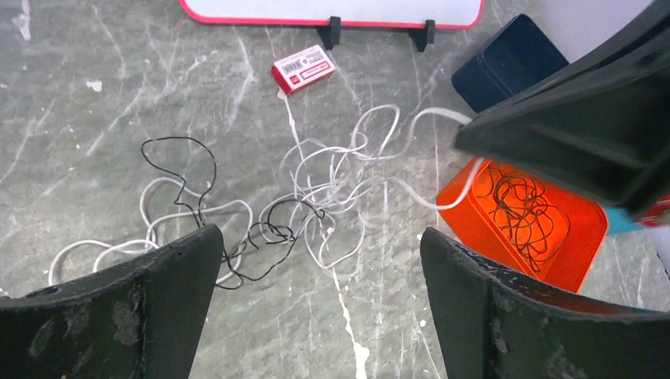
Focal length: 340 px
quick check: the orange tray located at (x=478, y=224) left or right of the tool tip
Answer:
right
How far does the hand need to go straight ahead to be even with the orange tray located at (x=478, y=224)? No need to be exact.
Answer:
14 cm
